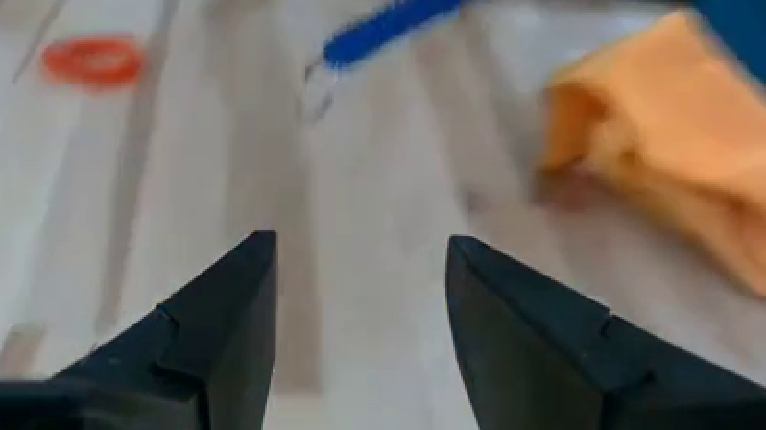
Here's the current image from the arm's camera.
Q: How far is the orange cloth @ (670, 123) from where the fingertips are? Use centimetres.
A: 31.5 cm
